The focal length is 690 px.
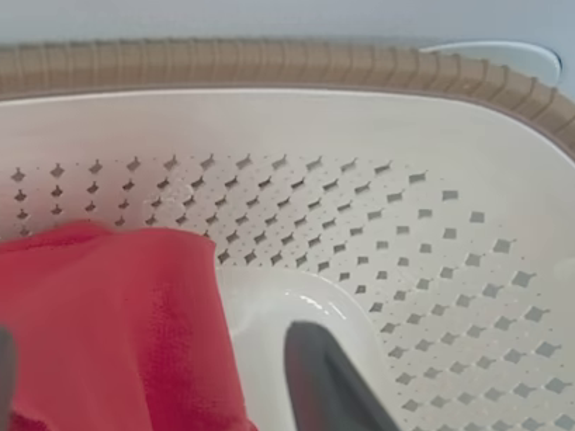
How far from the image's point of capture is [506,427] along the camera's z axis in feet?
0.715

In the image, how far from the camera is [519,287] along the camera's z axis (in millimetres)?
216

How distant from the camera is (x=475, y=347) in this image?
0.745 feet

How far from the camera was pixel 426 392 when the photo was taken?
0.242m

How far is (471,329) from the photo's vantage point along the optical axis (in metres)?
0.229

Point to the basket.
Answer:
(93, 65)

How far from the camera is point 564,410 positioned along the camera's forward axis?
0.204 m
